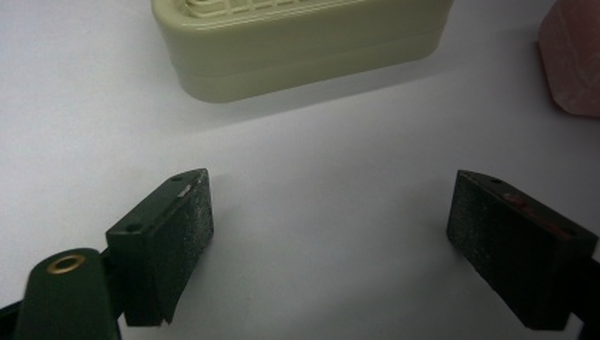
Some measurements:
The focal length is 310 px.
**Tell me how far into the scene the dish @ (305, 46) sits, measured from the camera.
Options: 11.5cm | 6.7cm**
11.5cm

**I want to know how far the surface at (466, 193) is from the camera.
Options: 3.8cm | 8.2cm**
8.2cm

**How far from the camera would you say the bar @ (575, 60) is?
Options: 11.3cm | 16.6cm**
11.3cm

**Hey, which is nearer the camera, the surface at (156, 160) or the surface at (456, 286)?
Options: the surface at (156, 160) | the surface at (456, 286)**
the surface at (456, 286)

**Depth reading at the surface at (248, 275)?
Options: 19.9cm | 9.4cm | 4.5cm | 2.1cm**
9.4cm

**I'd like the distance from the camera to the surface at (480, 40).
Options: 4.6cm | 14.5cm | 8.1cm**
14.5cm

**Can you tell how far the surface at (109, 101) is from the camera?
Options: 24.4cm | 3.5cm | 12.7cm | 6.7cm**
12.7cm

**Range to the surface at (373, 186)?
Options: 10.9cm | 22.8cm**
10.9cm

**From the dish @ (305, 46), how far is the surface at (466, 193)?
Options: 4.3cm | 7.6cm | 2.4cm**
7.6cm

